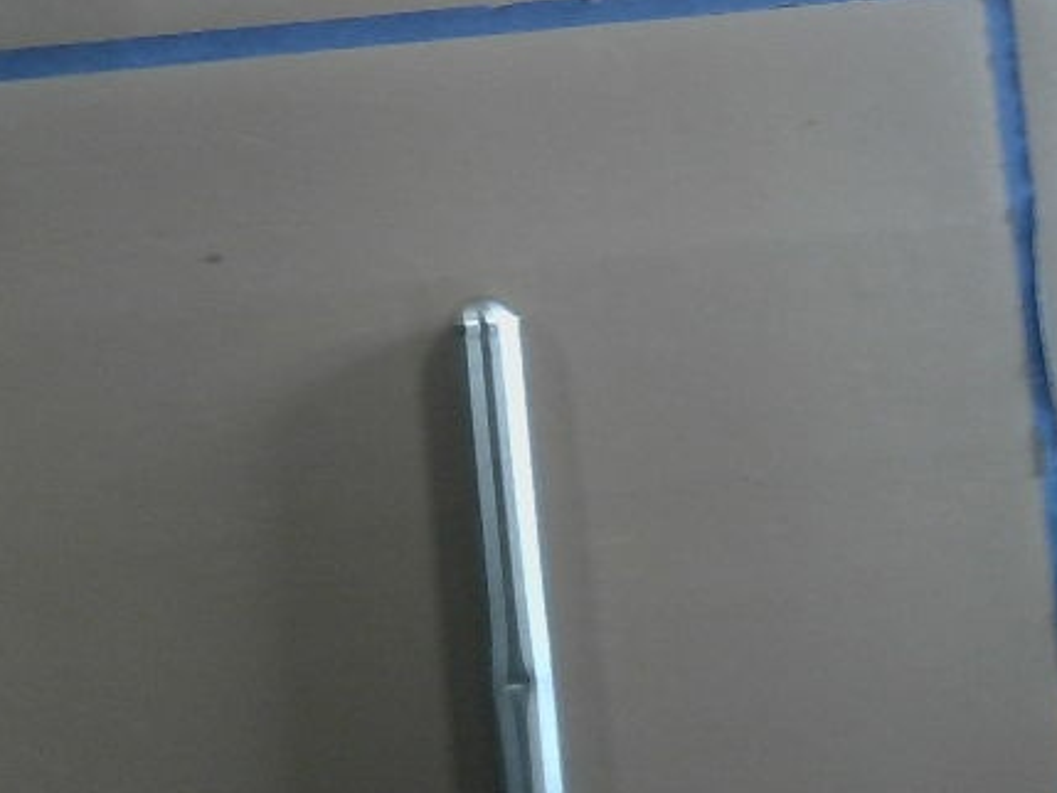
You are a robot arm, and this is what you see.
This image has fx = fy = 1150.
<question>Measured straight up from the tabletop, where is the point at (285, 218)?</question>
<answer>0.0 inches.</answer>
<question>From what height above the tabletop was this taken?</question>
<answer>14.1 inches.</answer>
